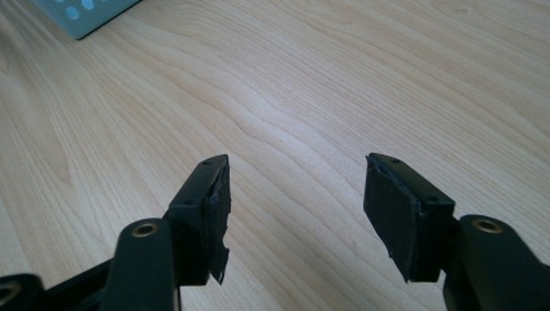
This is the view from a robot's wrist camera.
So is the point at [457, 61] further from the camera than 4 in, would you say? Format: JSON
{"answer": true}
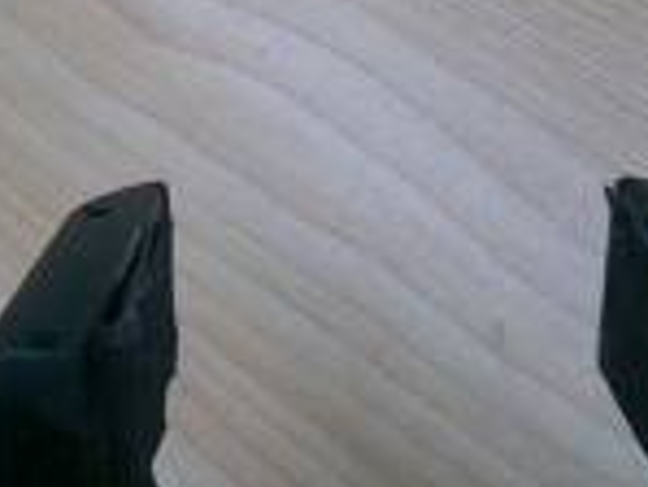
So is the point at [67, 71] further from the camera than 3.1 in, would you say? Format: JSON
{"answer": true}
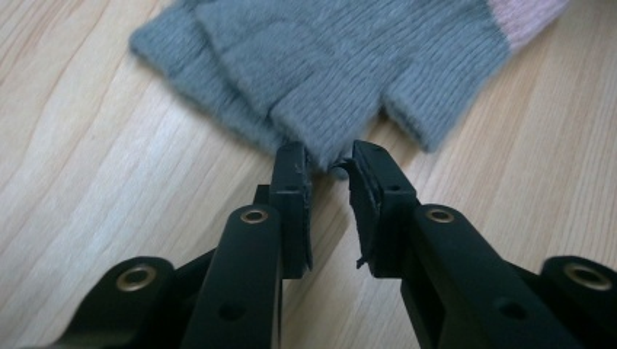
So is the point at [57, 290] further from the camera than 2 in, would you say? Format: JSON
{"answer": true}
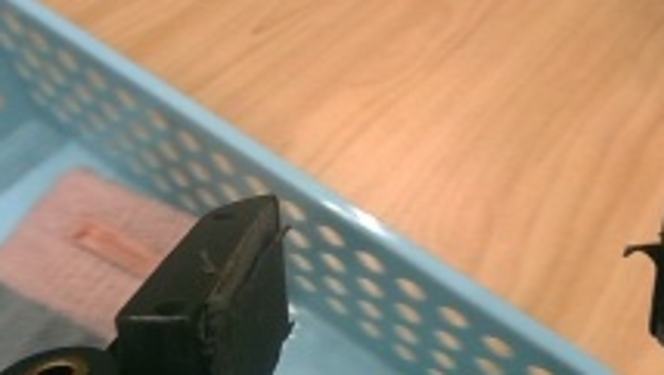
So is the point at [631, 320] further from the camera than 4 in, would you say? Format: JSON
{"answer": true}
